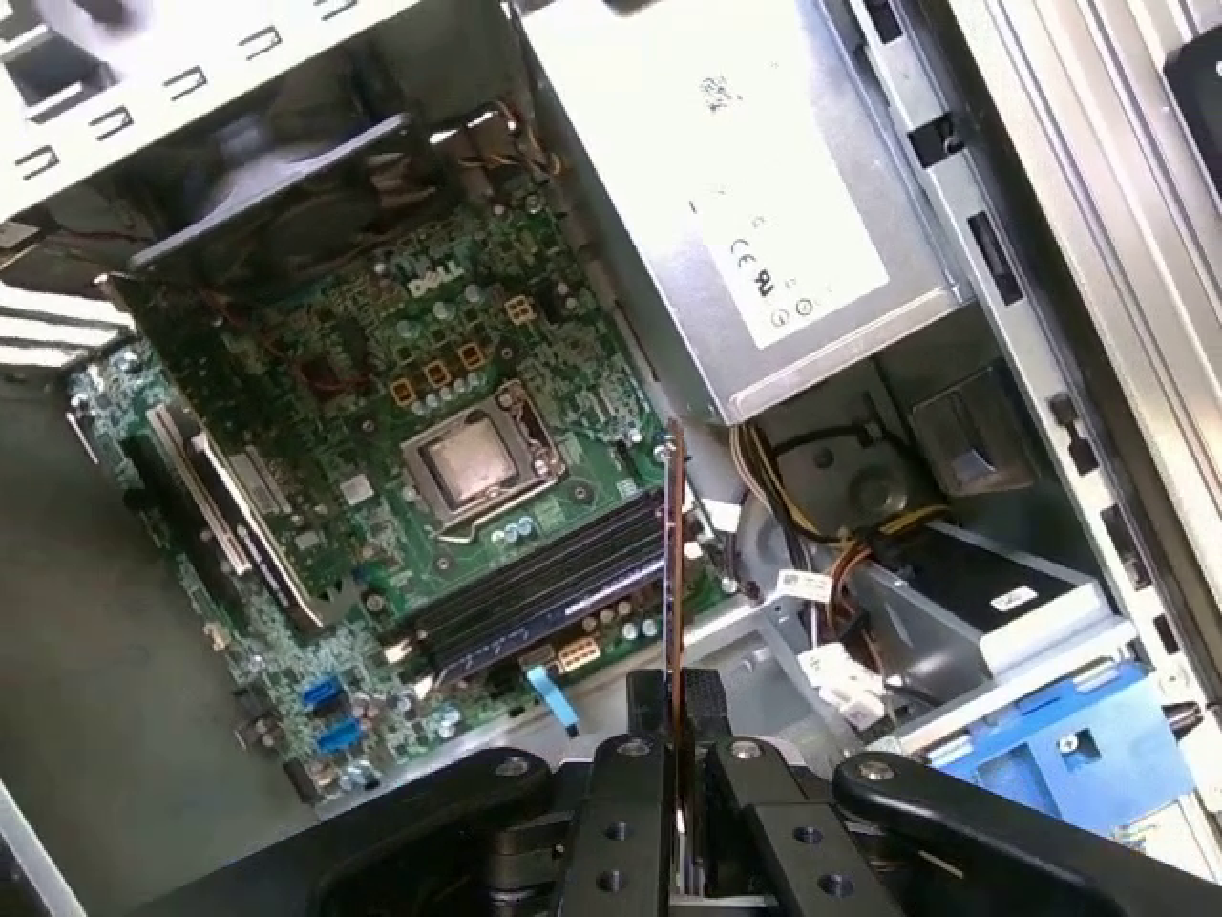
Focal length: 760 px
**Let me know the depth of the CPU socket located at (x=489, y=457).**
About 358 millimetres.

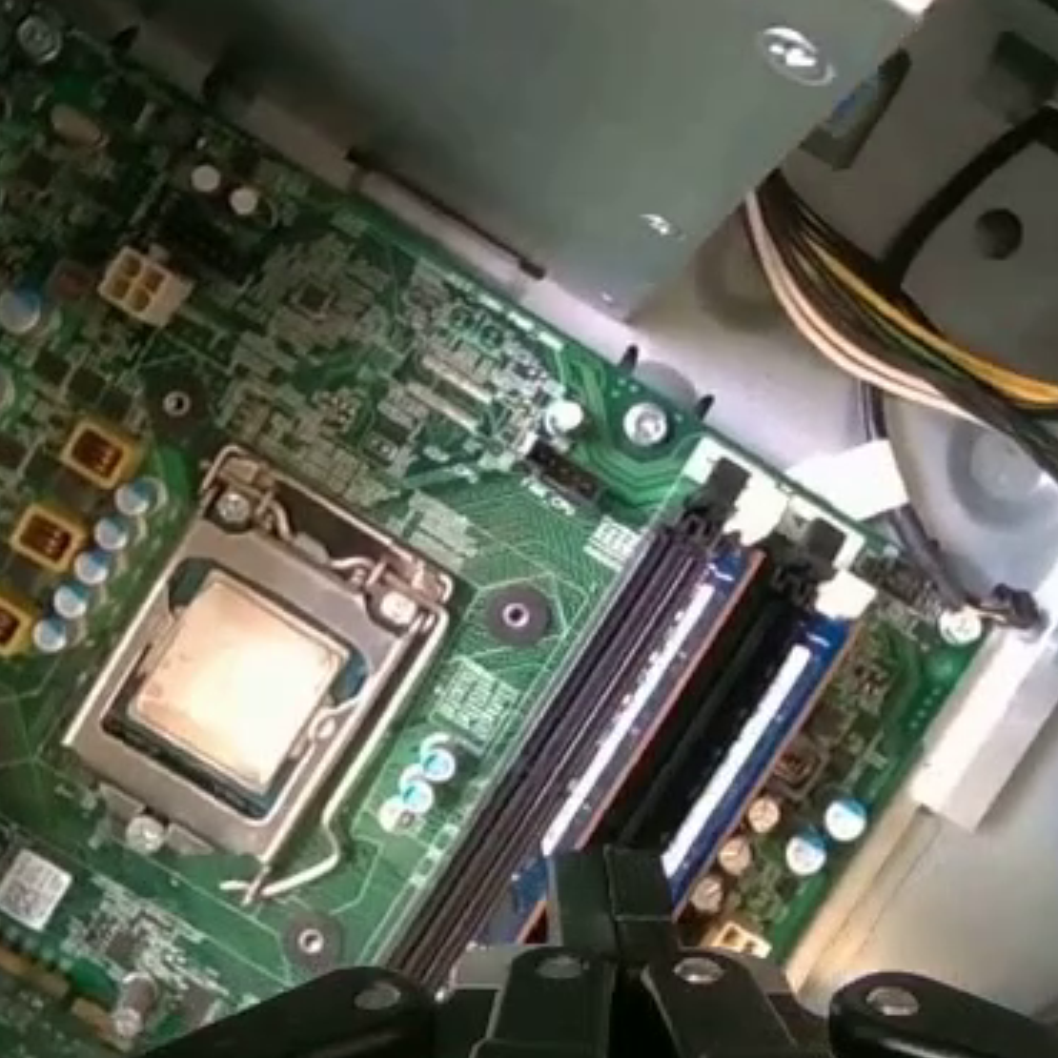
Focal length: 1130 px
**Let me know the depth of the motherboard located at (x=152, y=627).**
About 210 millimetres.

